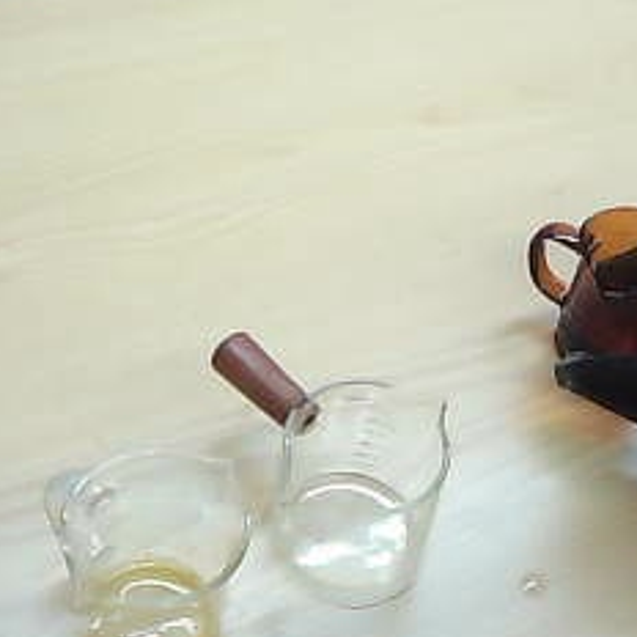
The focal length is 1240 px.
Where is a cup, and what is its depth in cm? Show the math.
Position in the image: (363, 446)
Opposite edges: (281, 484), (434, 500)
Apparent span = sqrt((434 - 281)**2 + (500 - 484)**2) = 154 px
Physical span ~ 6.1 cm
Distance = focal length * physical span / apparent span = 1240 * 6.1 / 154 = 49.1 cm
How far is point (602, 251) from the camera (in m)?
0.536
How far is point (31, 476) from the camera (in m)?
0.478
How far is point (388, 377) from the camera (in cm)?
54.1
